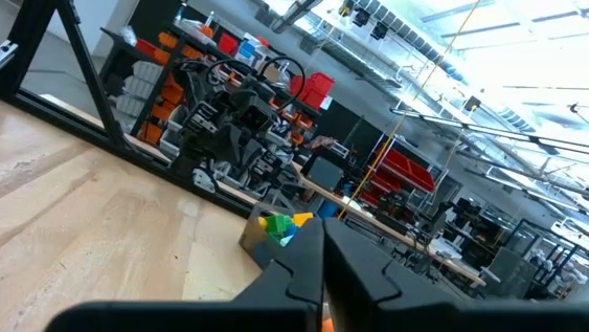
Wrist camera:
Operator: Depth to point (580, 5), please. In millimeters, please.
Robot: 2858 mm
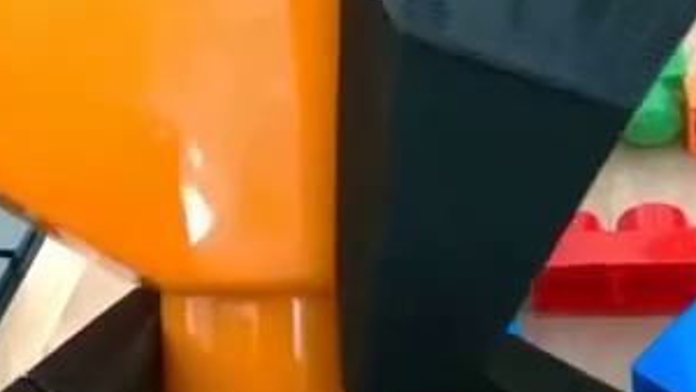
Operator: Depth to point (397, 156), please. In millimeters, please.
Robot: 75 mm
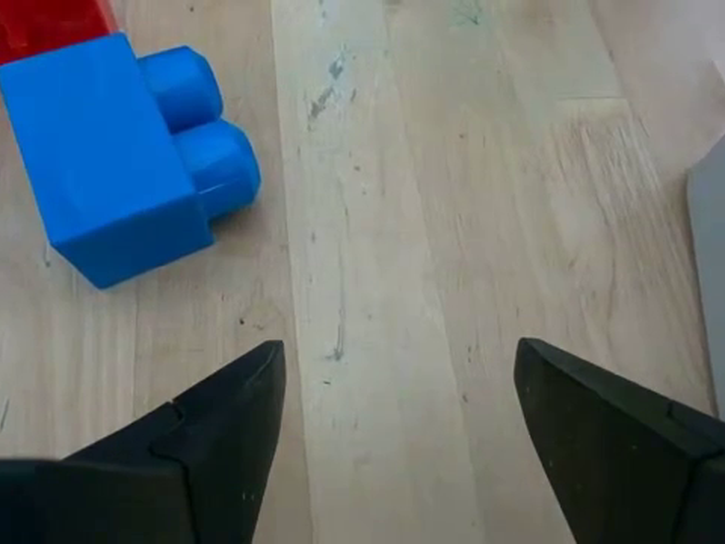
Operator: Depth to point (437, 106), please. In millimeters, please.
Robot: 190 mm
